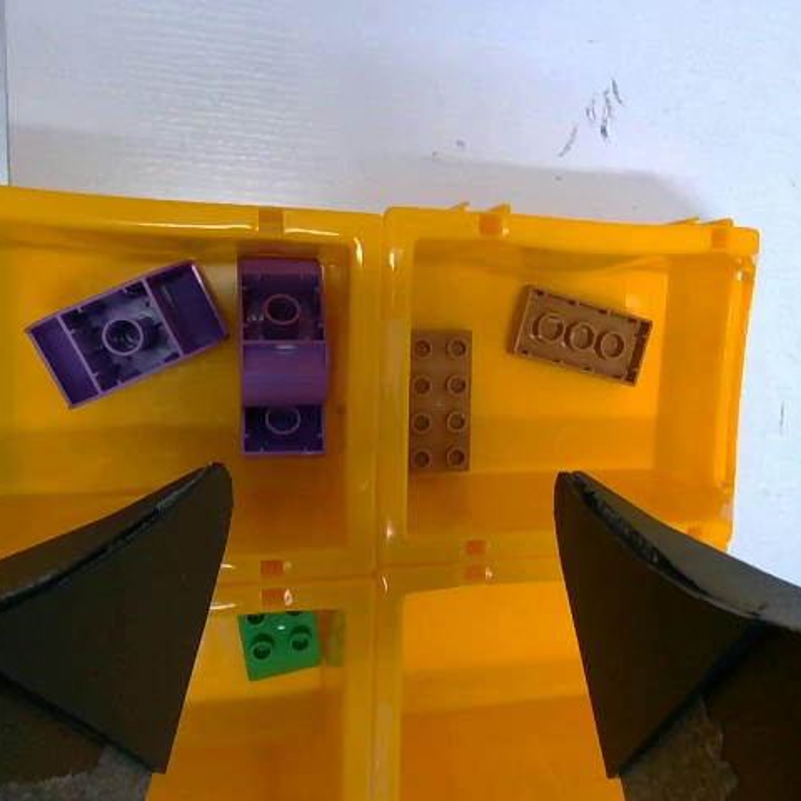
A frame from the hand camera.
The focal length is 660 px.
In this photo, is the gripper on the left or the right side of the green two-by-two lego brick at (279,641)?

right

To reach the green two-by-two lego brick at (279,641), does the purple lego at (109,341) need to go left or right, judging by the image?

right

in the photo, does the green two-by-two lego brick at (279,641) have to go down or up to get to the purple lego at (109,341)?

up

